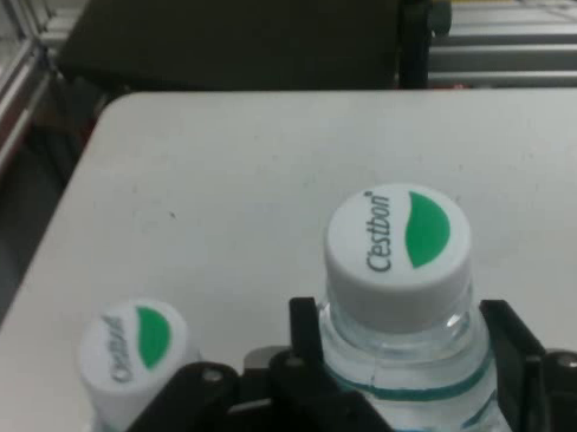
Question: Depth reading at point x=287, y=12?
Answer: The depth is 26.7 inches.

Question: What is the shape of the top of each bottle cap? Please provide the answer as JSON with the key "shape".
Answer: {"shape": "round"}

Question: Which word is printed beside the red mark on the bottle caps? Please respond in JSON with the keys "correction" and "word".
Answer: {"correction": "The mark on the caps is green, not red.", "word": "C'estbon"}

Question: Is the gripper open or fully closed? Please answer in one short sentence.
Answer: The gripper is not fully closed, as its fingers are apart with a bottle between them.

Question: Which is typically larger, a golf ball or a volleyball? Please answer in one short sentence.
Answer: A volleyball is larger than a golf ball.

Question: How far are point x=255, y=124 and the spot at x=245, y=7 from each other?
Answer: They're about 7.4 inches apart.

